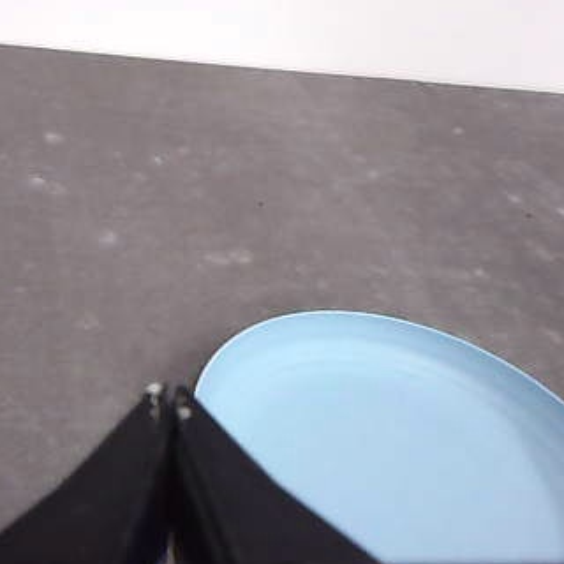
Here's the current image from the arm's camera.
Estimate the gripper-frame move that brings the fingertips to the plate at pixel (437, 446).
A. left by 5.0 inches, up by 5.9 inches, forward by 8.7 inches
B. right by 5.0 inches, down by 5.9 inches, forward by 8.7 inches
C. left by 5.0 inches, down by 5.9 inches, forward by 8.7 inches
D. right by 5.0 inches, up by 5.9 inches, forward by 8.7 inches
B
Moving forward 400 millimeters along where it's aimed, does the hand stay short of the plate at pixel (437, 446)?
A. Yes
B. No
B
